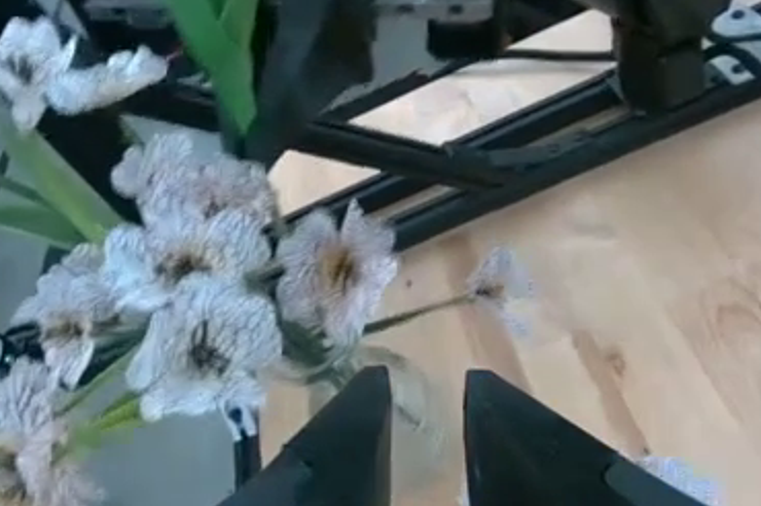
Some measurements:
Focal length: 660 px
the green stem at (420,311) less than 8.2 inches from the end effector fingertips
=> No.
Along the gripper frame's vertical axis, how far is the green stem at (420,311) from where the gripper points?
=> Down 5.3 inches.
